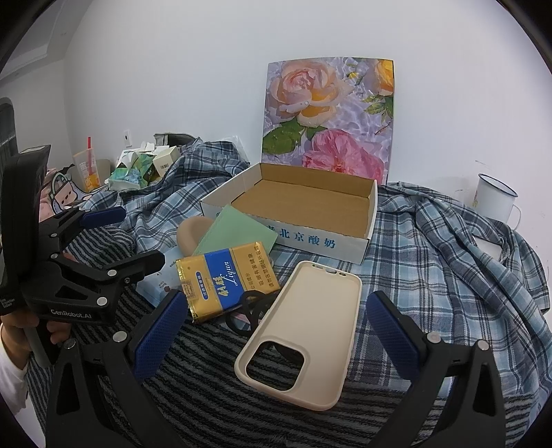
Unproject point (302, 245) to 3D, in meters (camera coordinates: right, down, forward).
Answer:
(0.032, 0.018, 0.258)

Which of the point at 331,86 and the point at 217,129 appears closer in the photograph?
the point at 331,86

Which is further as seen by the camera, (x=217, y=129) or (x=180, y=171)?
(x=217, y=129)

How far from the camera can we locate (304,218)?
1.045 ft

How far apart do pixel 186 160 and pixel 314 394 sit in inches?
19.69

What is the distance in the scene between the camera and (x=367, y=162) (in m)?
0.382

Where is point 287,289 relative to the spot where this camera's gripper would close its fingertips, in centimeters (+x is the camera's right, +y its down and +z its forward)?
(1.1, 1.9, 6.7)

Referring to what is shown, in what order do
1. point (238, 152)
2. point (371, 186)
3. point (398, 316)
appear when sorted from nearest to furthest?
point (398, 316) < point (371, 186) < point (238, 152)

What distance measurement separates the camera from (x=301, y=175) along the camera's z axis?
0.400 metres

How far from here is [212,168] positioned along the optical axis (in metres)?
0.485

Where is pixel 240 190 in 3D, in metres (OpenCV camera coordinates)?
(-0.065, -0.075, 0.386)

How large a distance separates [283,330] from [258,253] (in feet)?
0.257

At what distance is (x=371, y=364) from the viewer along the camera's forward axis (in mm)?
132

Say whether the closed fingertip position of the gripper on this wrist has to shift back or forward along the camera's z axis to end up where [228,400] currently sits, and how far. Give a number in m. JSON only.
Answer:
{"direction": "back", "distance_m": 0.022}

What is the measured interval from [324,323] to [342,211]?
211 mm

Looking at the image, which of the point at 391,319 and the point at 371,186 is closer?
the point at 391,319

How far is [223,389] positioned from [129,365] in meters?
0.097

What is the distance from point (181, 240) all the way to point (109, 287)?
114 mm

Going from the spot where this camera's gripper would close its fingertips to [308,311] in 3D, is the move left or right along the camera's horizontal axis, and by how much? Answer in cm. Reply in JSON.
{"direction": "right", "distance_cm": 2.8}

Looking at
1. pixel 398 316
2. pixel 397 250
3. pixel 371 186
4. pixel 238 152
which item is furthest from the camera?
pixel 238 152

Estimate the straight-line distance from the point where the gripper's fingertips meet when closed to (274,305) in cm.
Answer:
5.2

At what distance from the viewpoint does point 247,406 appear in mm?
105

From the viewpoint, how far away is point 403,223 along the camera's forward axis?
298mm

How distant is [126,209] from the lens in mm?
362

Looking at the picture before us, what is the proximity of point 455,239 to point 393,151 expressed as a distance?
10.51 inches

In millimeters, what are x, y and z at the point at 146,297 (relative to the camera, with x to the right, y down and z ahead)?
(-123, 64, 169)

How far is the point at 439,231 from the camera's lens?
0.246 m
